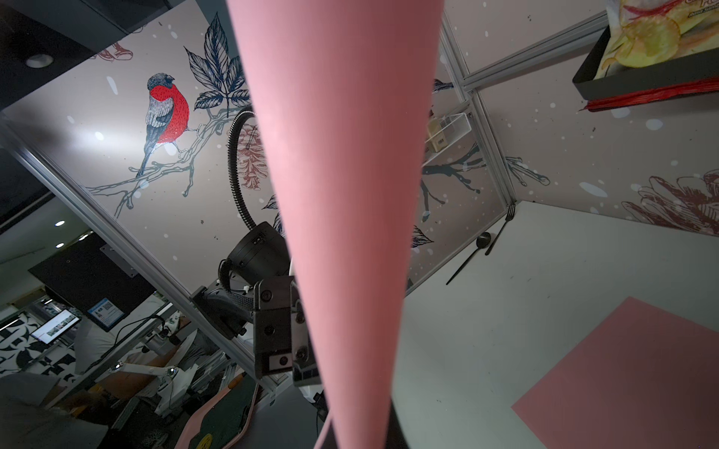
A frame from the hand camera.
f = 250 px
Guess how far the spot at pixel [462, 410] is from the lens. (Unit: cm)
48.1 cm
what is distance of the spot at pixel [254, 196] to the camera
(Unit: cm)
72.8 cm
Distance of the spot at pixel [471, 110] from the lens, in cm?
81.0 cm
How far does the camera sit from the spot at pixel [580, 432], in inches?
14.7 in
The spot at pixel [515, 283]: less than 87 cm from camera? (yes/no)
Yes
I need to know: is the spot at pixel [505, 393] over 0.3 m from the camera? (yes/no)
Yes
